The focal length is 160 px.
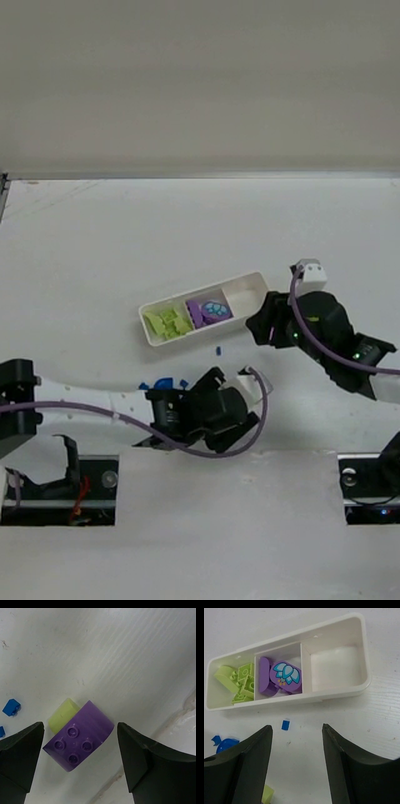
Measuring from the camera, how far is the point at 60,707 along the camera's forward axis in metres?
0.16

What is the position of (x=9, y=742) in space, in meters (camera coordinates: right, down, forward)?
(-0.052, 0.021, 0.091)

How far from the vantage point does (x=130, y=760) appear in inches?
4.36

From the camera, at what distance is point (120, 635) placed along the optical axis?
0.485ft

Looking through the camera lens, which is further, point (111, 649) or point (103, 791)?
point (103, 791)

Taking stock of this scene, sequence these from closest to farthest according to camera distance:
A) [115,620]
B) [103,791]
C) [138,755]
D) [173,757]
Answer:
[173,757] → [138,755] → [115,620] → [103,791]

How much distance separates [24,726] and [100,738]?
9.1 centimetres

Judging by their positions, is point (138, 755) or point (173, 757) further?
point (138, 755)

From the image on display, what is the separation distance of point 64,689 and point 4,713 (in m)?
0.07

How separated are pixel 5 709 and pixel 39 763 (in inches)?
2.75

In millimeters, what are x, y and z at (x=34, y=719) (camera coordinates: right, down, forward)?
(-69, 14, 167)

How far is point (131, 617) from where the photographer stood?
14.5 centimetres

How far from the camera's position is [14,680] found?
16.1 centimetres

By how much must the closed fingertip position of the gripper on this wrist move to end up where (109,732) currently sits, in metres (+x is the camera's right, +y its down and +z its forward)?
(0.024, 0.003, -0.016)

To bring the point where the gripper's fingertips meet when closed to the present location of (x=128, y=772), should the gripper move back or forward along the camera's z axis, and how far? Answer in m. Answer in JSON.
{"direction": "back", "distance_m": 0.034}

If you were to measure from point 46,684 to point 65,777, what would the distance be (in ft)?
0.34

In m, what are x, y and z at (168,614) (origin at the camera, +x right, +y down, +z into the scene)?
(0.061, -0.079, 0.143)

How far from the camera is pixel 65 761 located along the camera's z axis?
0.421 feet

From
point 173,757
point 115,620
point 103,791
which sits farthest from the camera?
point 103,791

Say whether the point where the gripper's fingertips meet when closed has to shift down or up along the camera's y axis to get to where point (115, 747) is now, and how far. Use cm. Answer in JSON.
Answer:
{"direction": "down", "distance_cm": 2.5}

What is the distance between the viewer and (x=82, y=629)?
14.9 centimetres

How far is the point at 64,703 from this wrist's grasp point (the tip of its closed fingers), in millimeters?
30

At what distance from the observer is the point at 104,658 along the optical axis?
152 mm

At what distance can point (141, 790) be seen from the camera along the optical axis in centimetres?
9.0

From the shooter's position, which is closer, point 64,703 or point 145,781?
point 145,781

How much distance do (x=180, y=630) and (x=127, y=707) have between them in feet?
0.27

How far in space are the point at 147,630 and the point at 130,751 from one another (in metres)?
0.11
